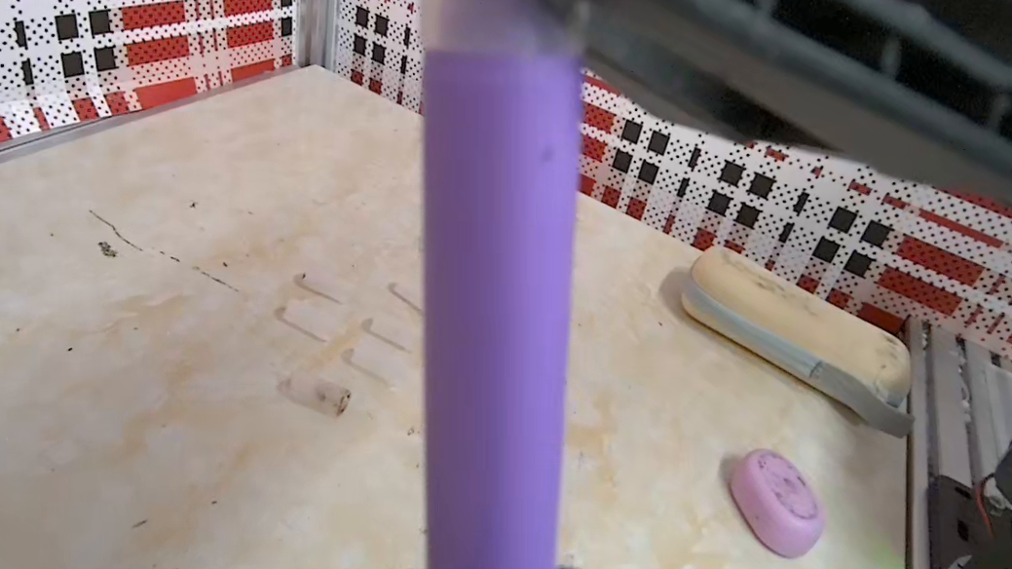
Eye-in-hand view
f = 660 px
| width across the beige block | 2.5 inches |
